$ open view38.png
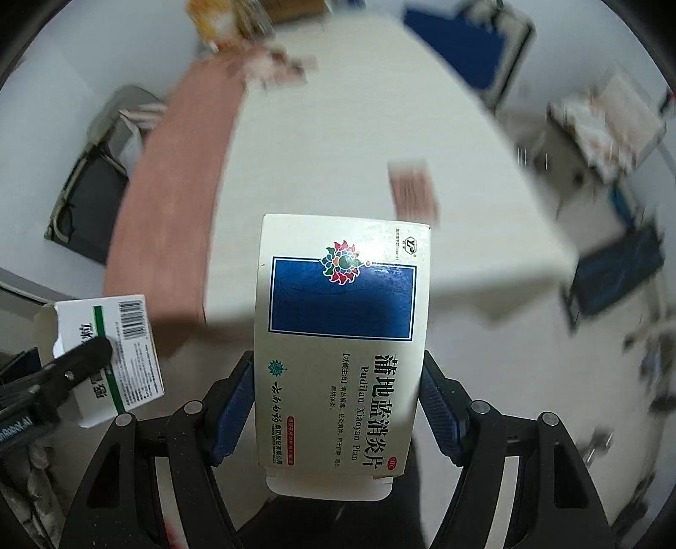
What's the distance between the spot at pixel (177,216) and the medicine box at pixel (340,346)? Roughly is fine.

34 cm

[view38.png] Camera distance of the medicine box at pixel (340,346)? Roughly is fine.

10 cm

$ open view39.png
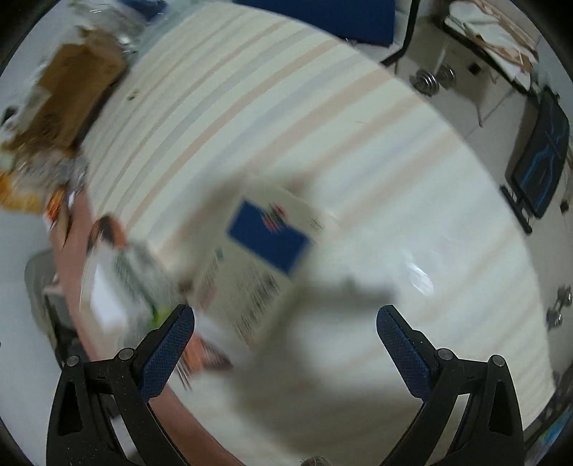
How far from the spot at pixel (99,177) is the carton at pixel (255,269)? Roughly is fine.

31 cm

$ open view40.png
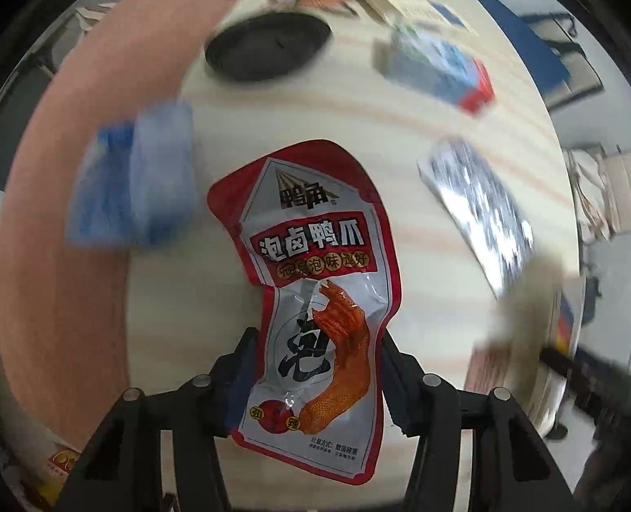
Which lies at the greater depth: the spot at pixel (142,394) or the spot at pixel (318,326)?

The spot at pixel (318,326)

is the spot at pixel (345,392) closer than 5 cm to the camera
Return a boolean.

False

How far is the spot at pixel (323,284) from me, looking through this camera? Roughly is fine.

11 cm

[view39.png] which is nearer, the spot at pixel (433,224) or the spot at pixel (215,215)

The spot at pixel (433,224)

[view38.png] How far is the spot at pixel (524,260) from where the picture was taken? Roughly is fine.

23 cm

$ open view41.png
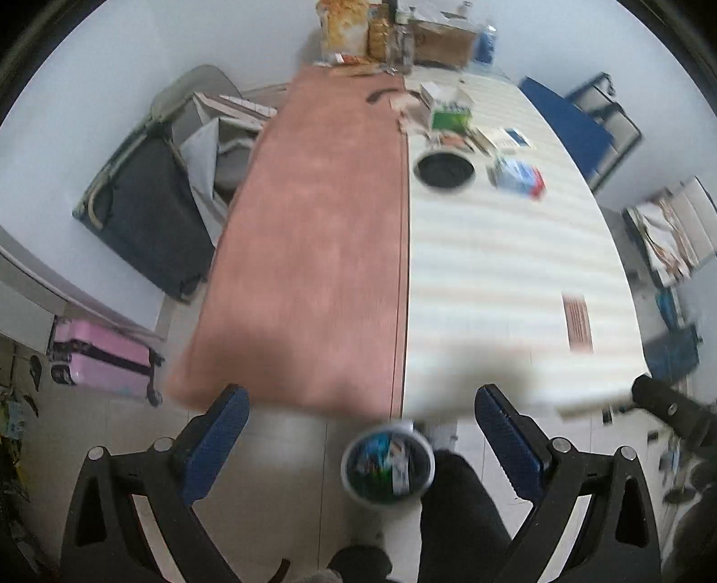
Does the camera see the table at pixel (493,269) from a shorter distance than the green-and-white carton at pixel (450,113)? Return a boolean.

True

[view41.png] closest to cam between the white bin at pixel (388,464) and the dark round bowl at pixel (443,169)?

The dark round bowl

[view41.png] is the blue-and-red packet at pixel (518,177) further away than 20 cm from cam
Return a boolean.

True

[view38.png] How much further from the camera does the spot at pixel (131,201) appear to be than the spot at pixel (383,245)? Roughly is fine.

25 cm

